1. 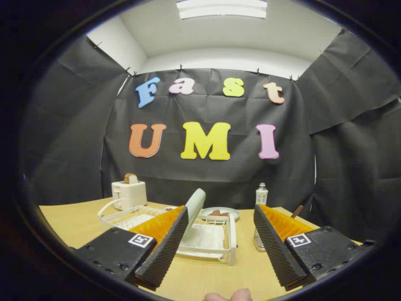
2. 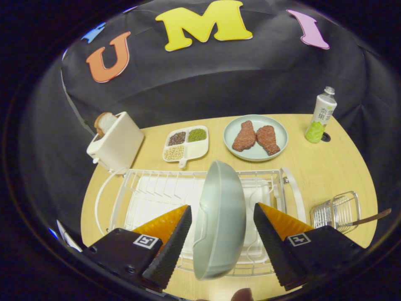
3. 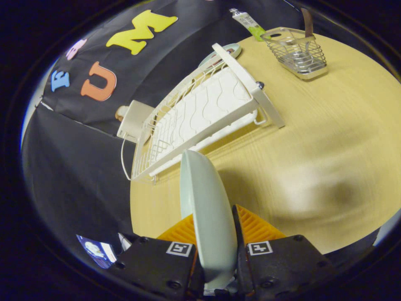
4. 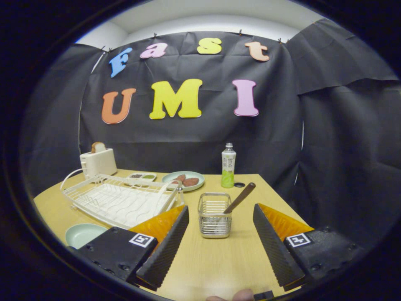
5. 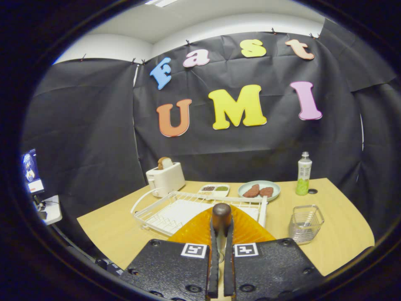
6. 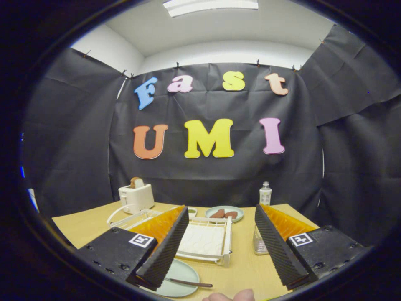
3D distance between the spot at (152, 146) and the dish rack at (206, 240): 0.834 metres
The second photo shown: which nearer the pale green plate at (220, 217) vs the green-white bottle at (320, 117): The pale green plate
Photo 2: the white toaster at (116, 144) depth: 0.387 metres
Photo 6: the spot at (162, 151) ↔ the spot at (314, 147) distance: 1.174 metres
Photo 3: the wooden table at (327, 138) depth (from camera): 0.123 metres
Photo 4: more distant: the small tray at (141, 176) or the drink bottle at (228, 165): The small tray
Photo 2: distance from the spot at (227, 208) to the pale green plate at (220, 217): 0.012 metres
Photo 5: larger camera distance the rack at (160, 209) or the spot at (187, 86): The spot at (187, 86)
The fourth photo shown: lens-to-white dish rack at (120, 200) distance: 0.385 metres
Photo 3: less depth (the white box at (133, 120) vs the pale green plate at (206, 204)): The pale green plate
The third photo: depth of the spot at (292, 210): 0.134 metres
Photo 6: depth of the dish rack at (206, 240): 0.358 metres
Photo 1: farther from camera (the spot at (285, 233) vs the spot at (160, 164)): The spot at (160, 164)
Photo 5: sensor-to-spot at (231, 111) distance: 0.820 metres
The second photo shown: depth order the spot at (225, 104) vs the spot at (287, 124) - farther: The spot at (225, 104)
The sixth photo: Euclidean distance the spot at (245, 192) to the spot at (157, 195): 0.647 metres
